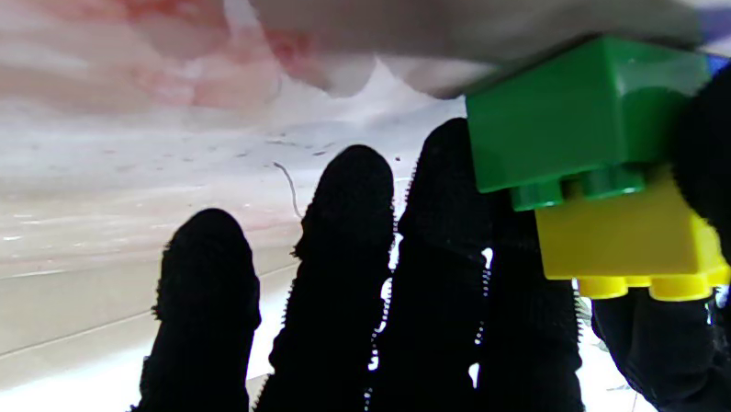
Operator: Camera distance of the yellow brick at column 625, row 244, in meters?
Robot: 0.084 metres
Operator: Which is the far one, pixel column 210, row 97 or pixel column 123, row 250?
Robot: pixel column 123, row 250
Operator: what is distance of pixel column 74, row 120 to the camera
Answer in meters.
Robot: 0.085 metres
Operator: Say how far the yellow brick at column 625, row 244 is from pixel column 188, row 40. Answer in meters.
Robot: 0.075 metres
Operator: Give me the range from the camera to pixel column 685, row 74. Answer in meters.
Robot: 0.081 metres
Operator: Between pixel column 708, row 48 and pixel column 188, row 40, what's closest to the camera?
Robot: pixel column 188, row 40
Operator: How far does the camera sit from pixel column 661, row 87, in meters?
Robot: 0.078 metres
